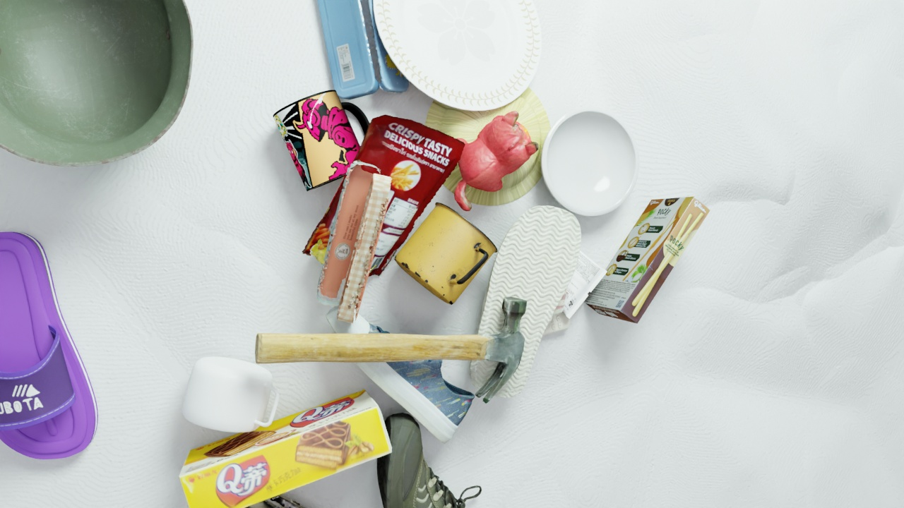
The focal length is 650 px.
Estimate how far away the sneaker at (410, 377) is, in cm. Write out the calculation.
Edges: (332, 308), (460, 423)
Real size across the line of sight ≈ 22.0 cm
Size in the image = √((460 − 332)² + (423 − 308)²) = 172 px
Distance = focal length × real size ÷ size in the image = 650 × 22.0 ÷ 172 = 83.1 cm
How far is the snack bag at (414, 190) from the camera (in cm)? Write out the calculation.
Edges: (400, 118), (323, 262)
Real size across the line of sight ≈ 19.7 cm
Size in the image = √((400 − 323)² + (262 − 118)²) = 163 px
Distance = focal length × real size ÷ size in the image = 650 × 19.7 ÷ 163 = 78.6 cm
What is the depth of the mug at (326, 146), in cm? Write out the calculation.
Edges: (306, 97), (342, 176)
Real size across the line of sight ≈ 10.7 cm
Size in the image = √((342 − 306)² + (176 − 97)²) = 87 px
Distance = focal length × real size ÷ size in the image = 650 × 10.7 ÷ 87 = 79.9 cm
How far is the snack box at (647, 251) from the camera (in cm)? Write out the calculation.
Edges: (686, 196), (608, 316)
Real size across the line of sight ≈ 20.0 cm
Size in the image = √((686 − 608)² + (316 − 196)²) = 143 px
Distance = focal length × real size ÷ size in the image = 650 × 20.0 ÷ 143 = 90.9 cm
